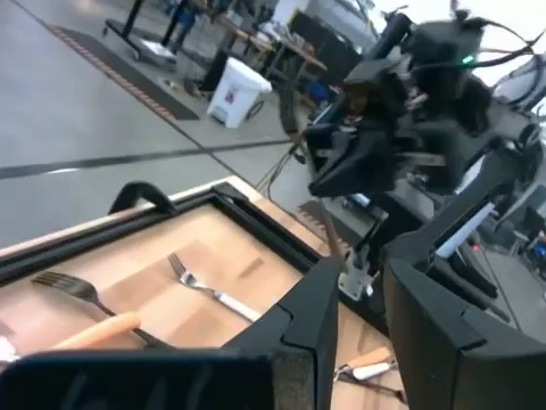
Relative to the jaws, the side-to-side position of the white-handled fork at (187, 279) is 19.8cm to the left.
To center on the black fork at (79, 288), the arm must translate left.
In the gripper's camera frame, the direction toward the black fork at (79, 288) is down.
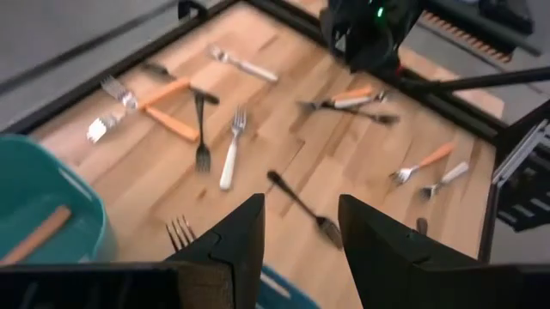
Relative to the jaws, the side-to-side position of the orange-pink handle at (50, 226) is 31.8cm to the left.
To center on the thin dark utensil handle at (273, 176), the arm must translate left.
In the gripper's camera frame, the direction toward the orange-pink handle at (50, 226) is down.
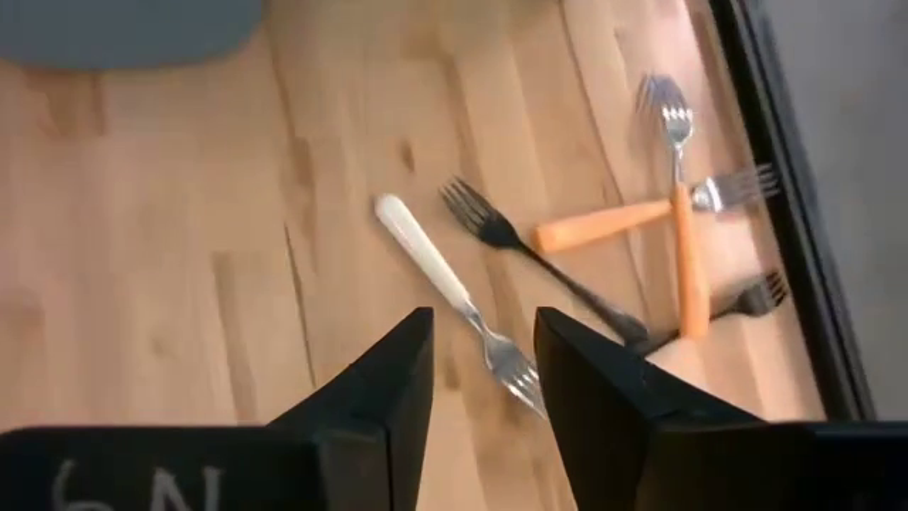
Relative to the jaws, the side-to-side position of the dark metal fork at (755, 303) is 21.1cm to the right.
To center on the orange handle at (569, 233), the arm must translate right.
